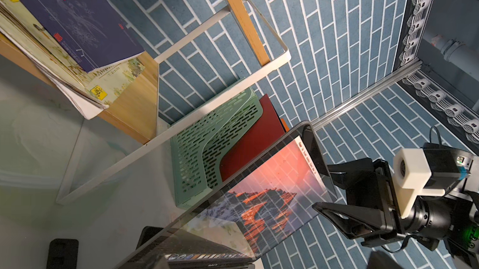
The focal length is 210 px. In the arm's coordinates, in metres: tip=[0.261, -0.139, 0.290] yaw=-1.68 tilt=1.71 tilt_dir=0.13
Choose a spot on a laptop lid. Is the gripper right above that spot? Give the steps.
Laptop lid: at (266, 192)
Where the gripper would land: below the image
Error right in the image ≈ 0.030 m
Error up in the image ≈ 0.138 m
Image right, in the arm's axes = (cos(yaw), sin(yaw)) = (cos(-1.68), sin(-1.68)) = (-0.109, -0.994)
Image up, in the arm's axes = (-sin(yaw), cos(yaw)) = (0.994, -0.109)
Move = error right * image right + error up * image up = 0.030 * (-0.109, -0.994) + 0.138 * (0.994, -0.109) = (0.134, -0.045) m
New position = tip + move = (0.261, -0.139) + (0.134, -0.045) = (0.395, -0.184) m
Length of the move = sqrt(0.134^2 + (-0.045)^2) = 0.141 m
Lined up (within 0.02 m)? 0.141 >= 0.02, so no
